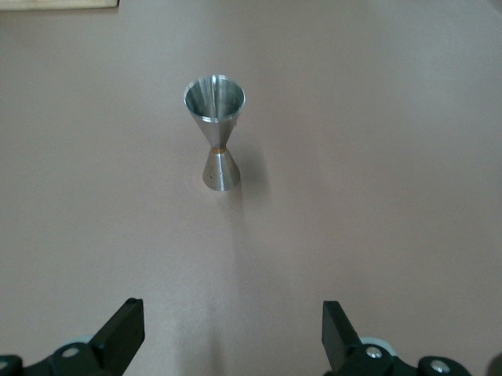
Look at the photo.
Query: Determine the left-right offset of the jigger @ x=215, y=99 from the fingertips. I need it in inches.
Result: left by 0.9 inches
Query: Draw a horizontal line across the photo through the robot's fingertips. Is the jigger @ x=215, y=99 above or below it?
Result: above
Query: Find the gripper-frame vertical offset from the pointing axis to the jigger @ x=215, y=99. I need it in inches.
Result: up by 5.1 inches
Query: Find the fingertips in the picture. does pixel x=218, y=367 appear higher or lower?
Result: lower
